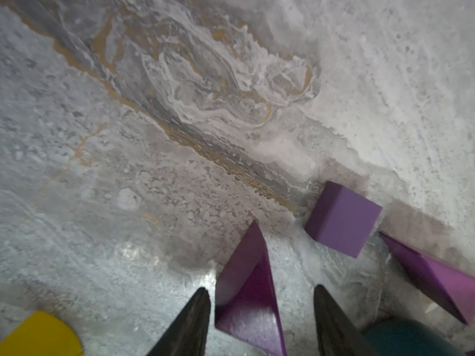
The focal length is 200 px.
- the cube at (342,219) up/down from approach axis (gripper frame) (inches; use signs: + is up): 1.0
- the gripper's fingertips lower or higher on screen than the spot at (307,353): higher
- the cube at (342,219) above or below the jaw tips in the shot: above
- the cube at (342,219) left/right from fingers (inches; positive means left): -1.6
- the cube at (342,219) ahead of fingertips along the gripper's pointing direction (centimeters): 2.0
